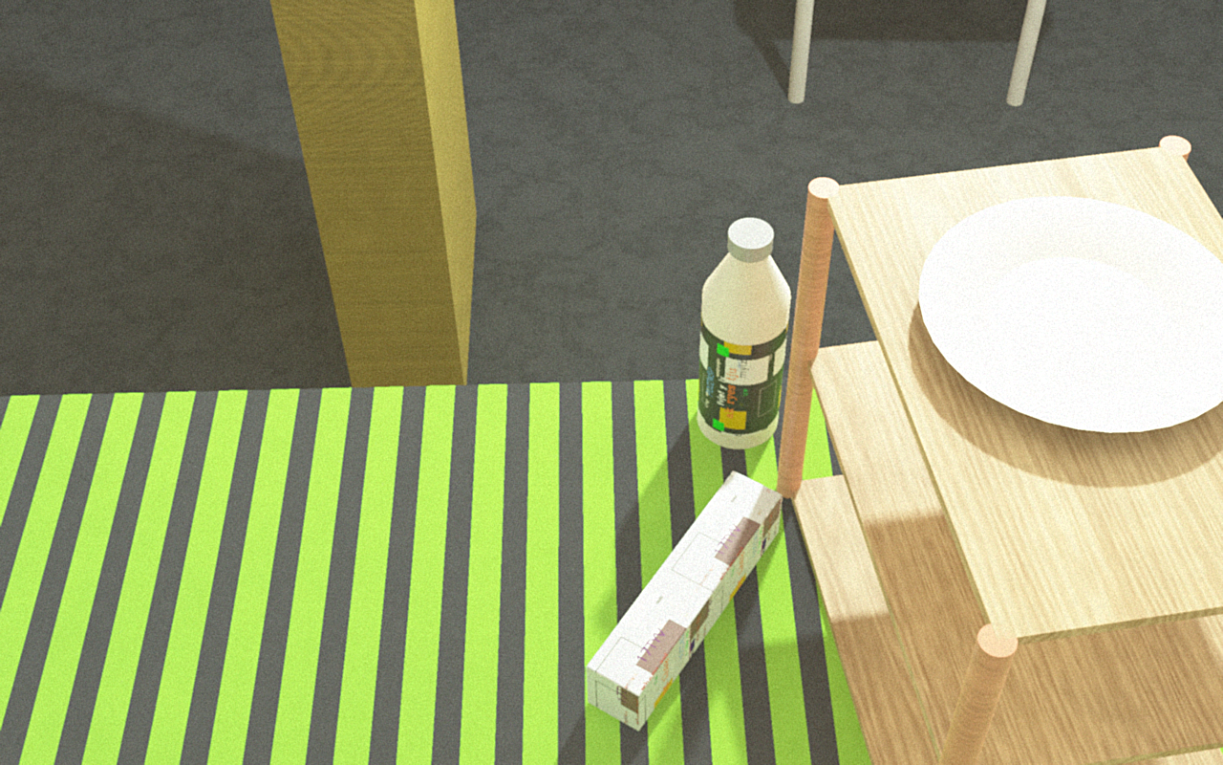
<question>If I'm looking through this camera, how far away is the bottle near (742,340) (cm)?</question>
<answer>105.8 centimeters</answer>
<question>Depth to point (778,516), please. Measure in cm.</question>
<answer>107.7 centimeters</answer>
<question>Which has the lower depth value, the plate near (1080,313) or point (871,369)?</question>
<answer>The plate near (1080,313)</answer>
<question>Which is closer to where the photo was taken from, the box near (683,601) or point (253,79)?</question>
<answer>The box near (683,601)</answer>
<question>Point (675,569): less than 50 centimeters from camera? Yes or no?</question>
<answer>No</answer>
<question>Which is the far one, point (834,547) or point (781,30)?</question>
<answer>Point (781,30)</answer>
